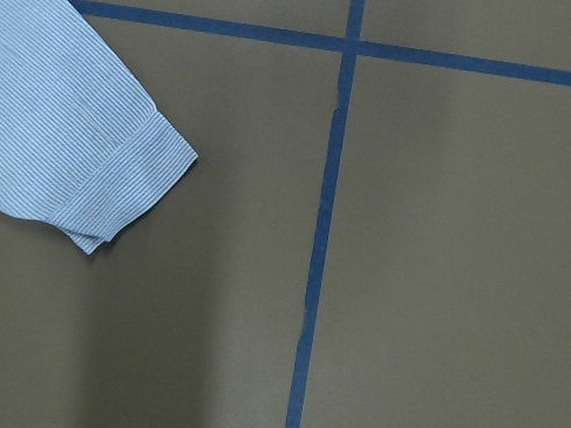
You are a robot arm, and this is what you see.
* **pixel <280, 206> depth from viewpoint:** 37 centimetres
* **camera range to pixel <517, 249>:** 37 centimetres
* **pixel <259, 119> distance from viewpoint:** 37 centimetres
* **depth at pixel <348, 22>:** 37 centimetres
* **viewer distance to pixel <238, 33>:** 37 centimetres
* **camera-to-pixel <34, 412> distance:** 37 centimetres
